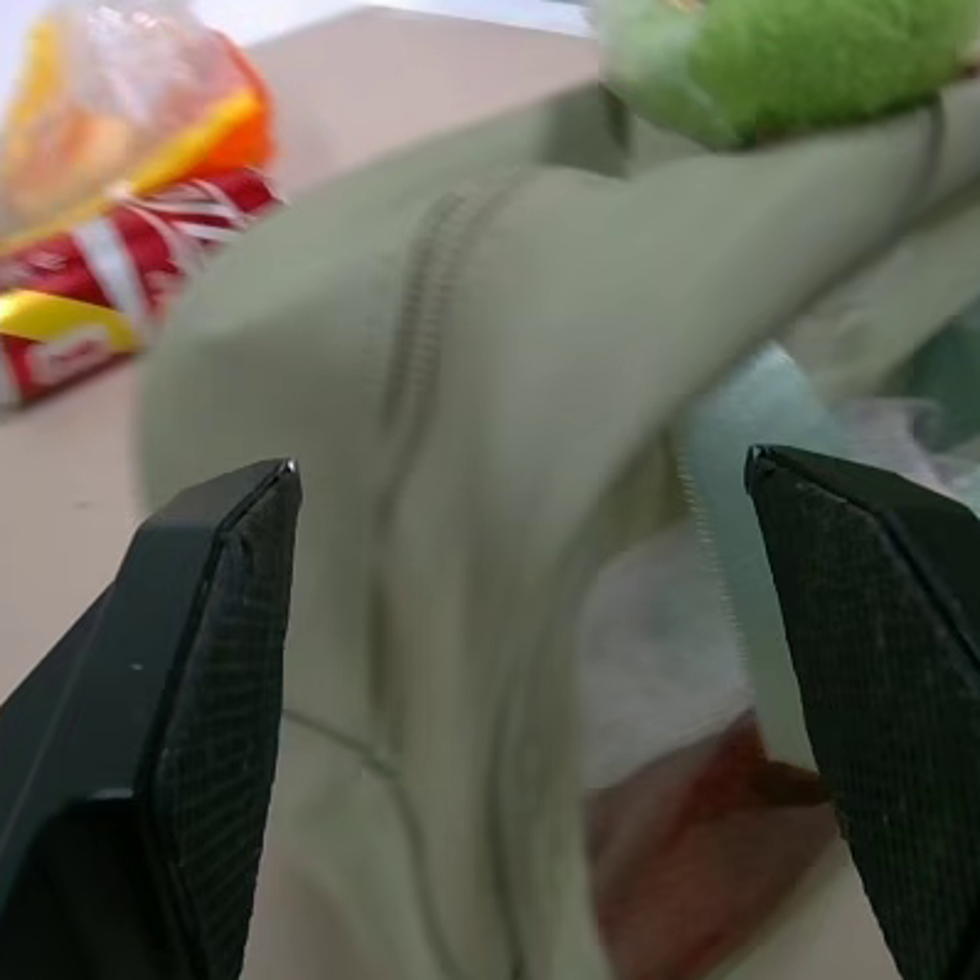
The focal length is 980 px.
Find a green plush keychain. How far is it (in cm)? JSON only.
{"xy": [744, 38], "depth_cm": 13.3}
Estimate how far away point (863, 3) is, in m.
0.126
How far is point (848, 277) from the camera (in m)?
0.139
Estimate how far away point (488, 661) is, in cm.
12.4
